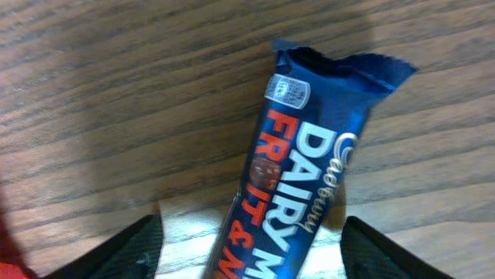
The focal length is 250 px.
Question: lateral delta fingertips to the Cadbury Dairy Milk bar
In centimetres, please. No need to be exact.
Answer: right by 2

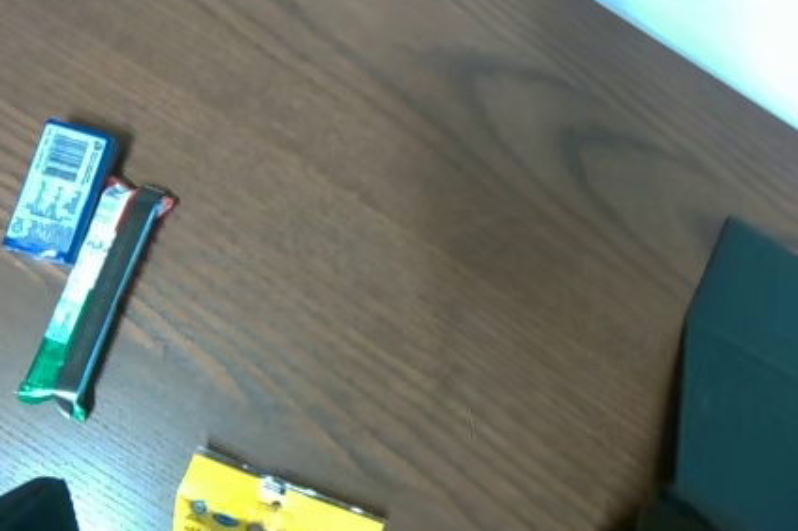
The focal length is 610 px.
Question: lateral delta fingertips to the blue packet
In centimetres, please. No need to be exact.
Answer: left by 16

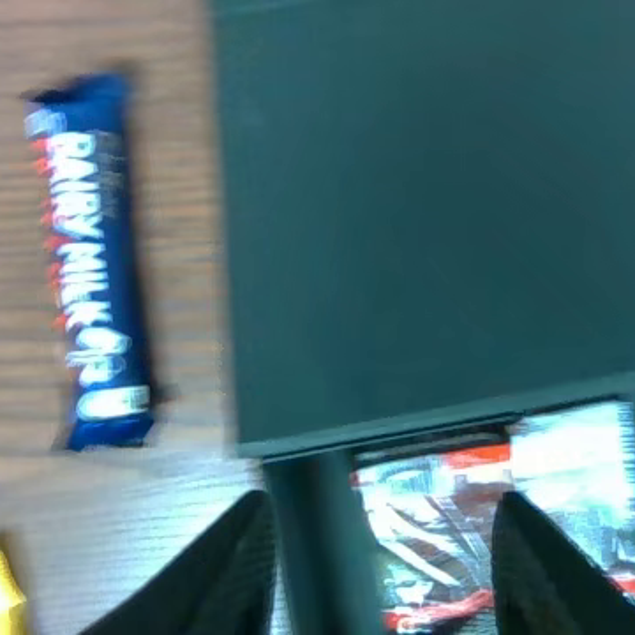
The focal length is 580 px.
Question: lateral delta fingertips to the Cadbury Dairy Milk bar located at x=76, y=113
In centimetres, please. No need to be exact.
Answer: left by 12

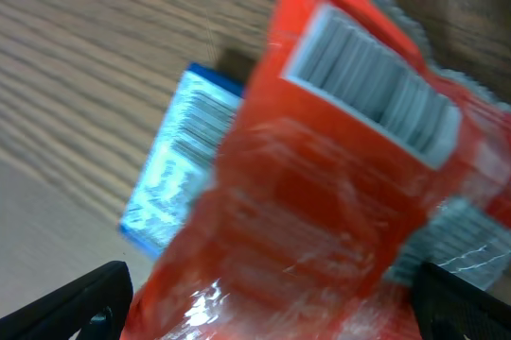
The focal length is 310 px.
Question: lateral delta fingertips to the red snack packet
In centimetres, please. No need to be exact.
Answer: right by 3

